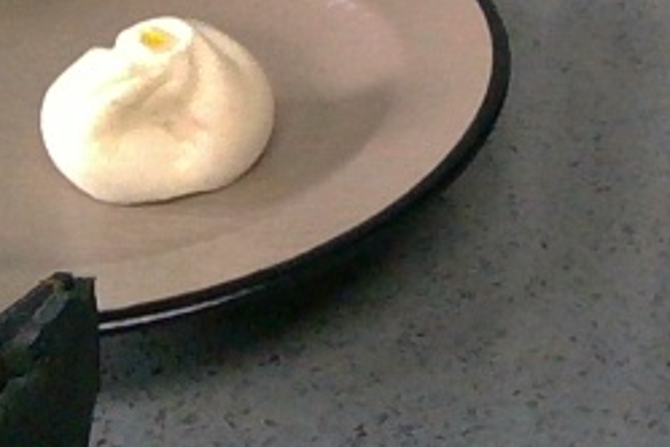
Is the bun narrow enough to fit between fingers that open to 12 cm?
A. No
B. Yes

B

Right or left: which way would the bun need to move to be horizontally centred in the frame?
A. right
B. left

A

